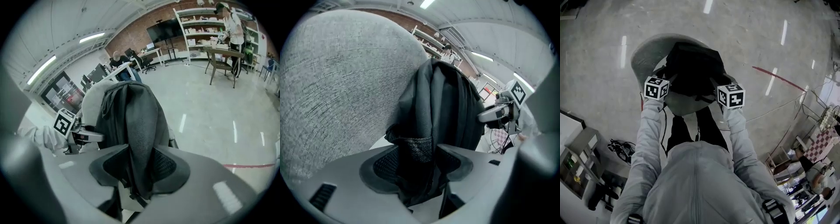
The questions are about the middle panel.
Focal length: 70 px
distance from camera to point (464, 72) ... 405 cm
measured distance point (464, 72) to point (469, 66) ... 71 cm
range to point (469, 66) ... 383 cm
